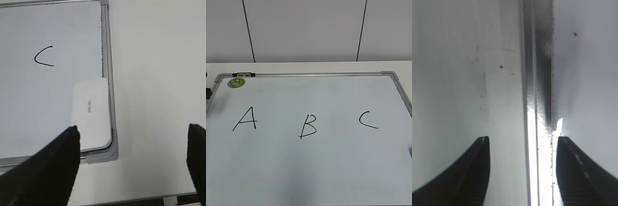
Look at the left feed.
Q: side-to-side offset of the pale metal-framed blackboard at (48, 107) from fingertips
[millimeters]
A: Something like 147 mm left.
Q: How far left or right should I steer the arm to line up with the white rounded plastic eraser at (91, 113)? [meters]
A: I'd say 0.062 m left.
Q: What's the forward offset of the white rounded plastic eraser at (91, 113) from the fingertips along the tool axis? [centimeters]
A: Something like 19.3 cm.
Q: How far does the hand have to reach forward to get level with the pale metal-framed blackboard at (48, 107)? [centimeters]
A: The pale metal-framed blackboard at (48, 107) is 24.1 cm ahead.
